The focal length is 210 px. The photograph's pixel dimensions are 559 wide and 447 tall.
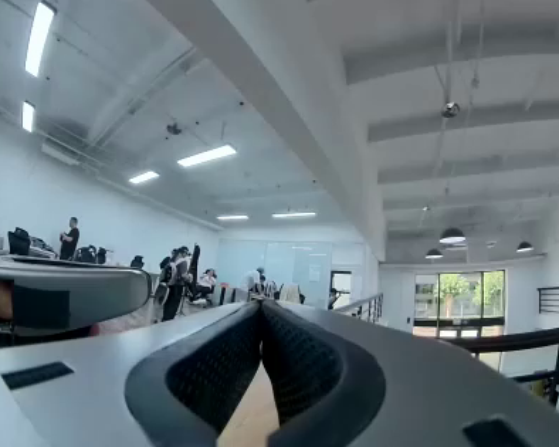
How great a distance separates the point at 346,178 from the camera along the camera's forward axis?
2079mm

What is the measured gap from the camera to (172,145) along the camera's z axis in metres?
4.156

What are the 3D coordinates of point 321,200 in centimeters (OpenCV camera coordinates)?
(116.2, -61.7, 588.0)

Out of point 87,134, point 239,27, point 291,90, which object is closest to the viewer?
point 239,27

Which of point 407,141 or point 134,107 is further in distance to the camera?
point 407,141

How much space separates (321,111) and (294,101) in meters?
0.488

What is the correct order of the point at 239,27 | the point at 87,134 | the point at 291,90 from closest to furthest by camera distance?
the point at 239,27 → the point at 291,90 → the point at 87,134

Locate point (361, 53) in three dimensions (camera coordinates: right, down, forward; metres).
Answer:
(0.959, -1.882, 1.918)

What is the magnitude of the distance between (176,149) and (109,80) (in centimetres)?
215.9

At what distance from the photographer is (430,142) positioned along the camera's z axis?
3.243 metres

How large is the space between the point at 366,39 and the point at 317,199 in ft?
14.258

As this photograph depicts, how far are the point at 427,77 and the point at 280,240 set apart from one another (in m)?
5.260

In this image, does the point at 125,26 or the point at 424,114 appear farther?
the point at 424,114

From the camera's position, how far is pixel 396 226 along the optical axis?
20.926 ft

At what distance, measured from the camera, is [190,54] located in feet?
6.068

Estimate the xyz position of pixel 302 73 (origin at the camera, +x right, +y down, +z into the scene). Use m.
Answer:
(0.167, -0.974, 1.202)

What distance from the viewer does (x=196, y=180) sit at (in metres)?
5.938

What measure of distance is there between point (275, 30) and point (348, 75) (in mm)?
1657

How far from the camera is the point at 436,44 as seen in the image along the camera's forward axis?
1.588m

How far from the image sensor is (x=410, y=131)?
2.987m

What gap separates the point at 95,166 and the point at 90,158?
28.4 cm

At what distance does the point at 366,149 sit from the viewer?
11.711 feet

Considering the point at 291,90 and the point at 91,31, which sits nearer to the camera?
the point at 291,90
